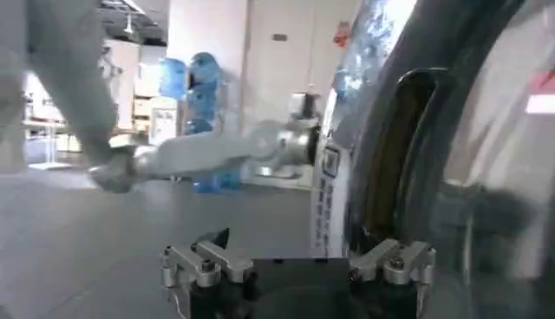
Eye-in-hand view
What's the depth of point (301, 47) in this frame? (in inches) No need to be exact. ~121 inches
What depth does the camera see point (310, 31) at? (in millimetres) ~3054 millimetres
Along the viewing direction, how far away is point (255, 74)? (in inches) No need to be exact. ~124 inches
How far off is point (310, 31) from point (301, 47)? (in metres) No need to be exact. ~0.19 metres
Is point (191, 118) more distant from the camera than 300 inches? no
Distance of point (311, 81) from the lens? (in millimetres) ~3108 millimetres
